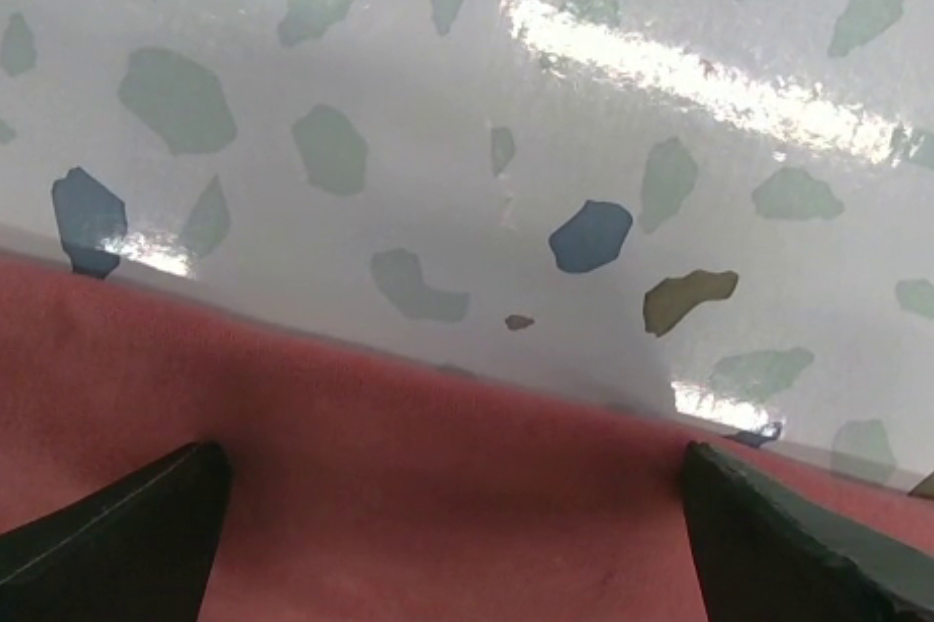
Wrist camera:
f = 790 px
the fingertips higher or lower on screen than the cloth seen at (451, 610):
higher
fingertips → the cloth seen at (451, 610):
35 millimeters
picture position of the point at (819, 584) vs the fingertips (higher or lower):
lower
